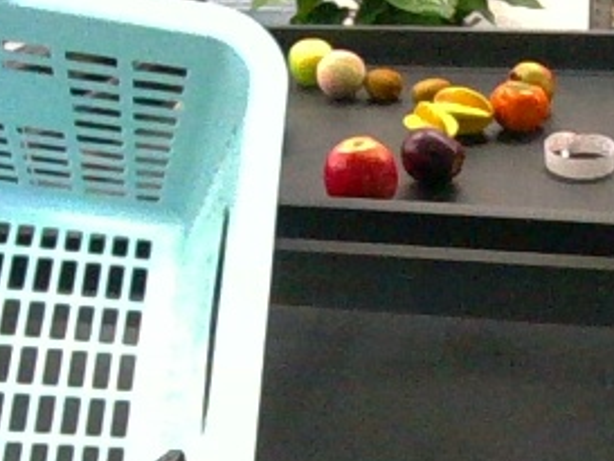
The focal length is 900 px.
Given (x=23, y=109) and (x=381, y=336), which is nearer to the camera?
(x=23, y=109)

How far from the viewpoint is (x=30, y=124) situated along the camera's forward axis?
467mm

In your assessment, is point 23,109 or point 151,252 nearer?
point 23,109

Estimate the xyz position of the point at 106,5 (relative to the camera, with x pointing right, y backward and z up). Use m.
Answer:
(-0.080, -0.394, 0.092)

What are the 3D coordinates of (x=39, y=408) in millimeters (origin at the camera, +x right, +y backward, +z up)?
(-145, -523, -99)

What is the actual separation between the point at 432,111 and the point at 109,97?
897 millimetres

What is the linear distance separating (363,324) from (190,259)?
0.418 meters

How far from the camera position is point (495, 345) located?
85.0cm

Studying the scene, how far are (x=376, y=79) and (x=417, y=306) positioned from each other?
64.7 cm

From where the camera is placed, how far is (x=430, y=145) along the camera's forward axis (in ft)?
3.854

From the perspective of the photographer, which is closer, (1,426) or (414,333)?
(1,426)

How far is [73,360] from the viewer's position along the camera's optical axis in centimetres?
53.1

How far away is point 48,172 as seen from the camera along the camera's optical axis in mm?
510

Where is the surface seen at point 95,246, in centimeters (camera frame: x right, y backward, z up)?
(-11.8, -54.0, -1.0)

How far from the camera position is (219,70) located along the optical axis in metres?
0.407

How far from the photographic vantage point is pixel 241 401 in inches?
12.91

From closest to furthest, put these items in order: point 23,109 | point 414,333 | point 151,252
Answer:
point 23,109 → point 151,252 → point 414,333

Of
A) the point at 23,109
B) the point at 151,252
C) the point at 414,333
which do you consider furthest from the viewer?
the point at 414,333

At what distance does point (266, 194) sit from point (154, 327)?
0.184 metres

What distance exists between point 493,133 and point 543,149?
95mm

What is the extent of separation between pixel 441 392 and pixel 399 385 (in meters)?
0.041

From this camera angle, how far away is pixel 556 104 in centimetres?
139.2

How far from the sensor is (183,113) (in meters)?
0.431
